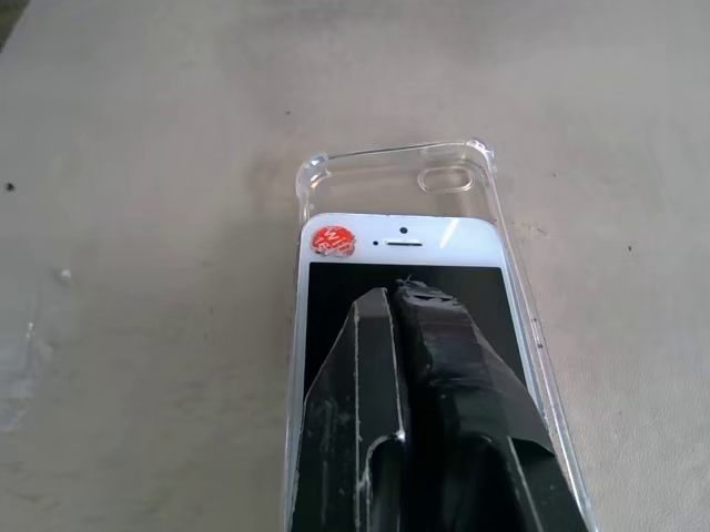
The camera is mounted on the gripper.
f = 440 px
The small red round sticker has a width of 0.012m.
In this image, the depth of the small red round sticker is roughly 0.123m.
